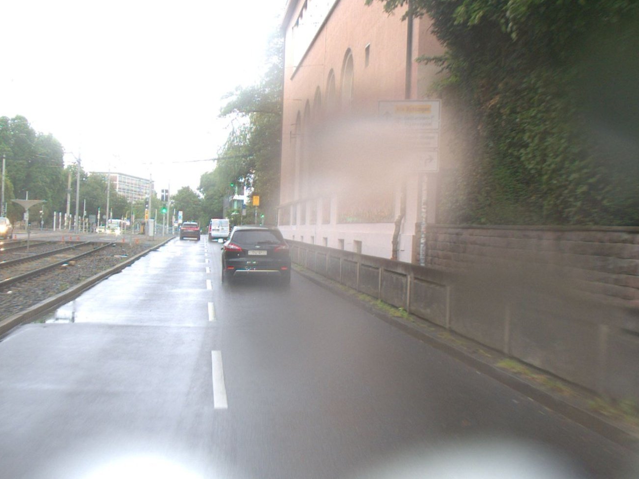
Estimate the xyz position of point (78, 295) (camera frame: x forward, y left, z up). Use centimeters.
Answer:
(1663, 511, -114)

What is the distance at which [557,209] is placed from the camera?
13.8 m

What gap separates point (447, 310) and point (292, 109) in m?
42.1

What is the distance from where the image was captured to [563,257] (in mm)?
12377

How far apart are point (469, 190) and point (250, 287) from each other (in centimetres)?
576

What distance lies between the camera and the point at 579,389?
23.1ft

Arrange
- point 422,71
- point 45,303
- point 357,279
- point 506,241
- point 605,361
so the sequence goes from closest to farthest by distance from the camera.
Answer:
1. point 605,361
2. point 45,303
3. point 506,241
4. point 357,279
5. point 422,71

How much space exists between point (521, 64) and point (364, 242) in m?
13.0

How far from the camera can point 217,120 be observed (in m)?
65.3

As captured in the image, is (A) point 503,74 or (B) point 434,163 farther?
(B) point 434,163

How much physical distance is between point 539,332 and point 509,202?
290 inches

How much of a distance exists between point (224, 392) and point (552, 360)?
326 cm

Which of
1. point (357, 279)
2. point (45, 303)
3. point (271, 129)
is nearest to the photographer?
point (45, 303)

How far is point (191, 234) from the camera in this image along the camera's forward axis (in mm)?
70927

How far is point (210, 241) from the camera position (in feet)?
217

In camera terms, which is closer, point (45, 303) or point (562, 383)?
point (562, 383)

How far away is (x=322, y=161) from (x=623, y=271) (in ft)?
91.2

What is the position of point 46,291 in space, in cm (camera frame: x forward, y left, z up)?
(1685, 587, -108)

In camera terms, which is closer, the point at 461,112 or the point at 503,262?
the point at 503,262

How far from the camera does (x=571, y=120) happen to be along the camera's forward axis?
46.5 ft

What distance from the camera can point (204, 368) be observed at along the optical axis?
27.3 feet

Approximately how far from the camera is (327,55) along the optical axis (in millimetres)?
37674

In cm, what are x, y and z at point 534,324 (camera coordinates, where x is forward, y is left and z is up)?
(848, -224, -84)
